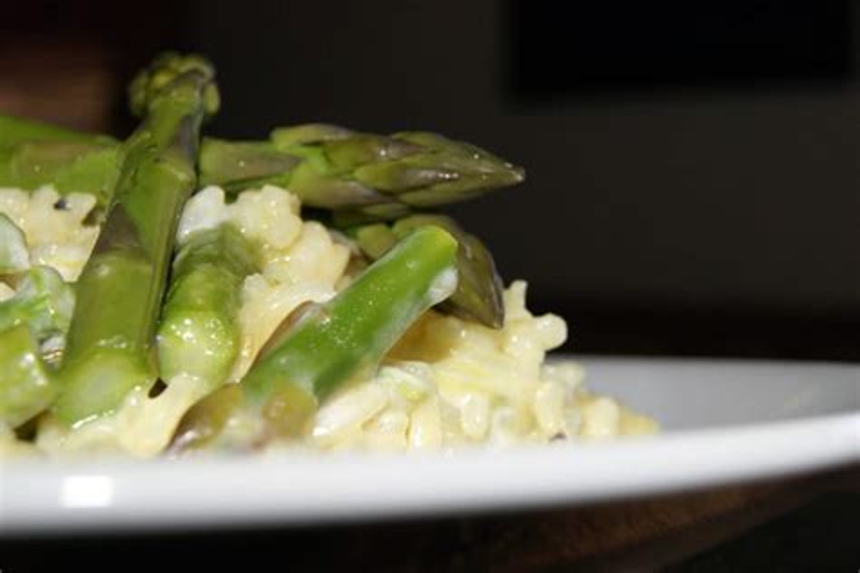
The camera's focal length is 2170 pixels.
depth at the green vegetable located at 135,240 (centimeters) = 31.7
